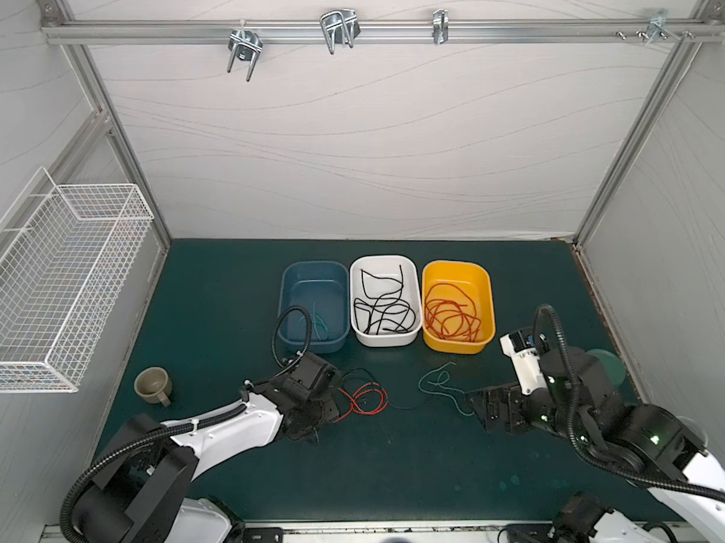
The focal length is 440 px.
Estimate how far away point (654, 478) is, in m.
0.464
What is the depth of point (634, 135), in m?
1.002
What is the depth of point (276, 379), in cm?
71.6
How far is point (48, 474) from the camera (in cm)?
77.9
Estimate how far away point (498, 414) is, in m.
0.636
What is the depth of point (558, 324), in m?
0.505
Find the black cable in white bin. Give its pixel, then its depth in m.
(382, 309), 1.069 m
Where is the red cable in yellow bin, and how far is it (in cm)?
(451, 314), 107.0 cm
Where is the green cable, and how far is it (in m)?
(446, 396), 0.932 m
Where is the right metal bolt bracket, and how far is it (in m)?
(657, 23), 0.781 m
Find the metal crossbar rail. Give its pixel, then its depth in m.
(245, 35), 0.790 m
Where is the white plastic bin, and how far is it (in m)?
(385, 310), 1.069 m
